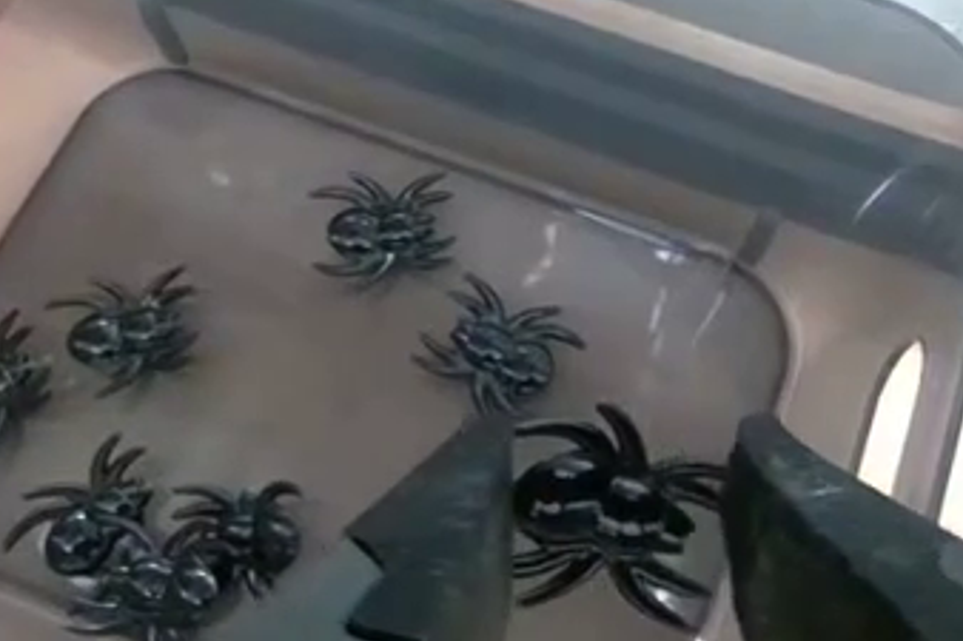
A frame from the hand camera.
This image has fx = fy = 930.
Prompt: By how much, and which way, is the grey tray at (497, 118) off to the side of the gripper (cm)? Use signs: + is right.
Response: -2

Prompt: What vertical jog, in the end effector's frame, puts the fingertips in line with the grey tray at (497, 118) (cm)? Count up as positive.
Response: 2

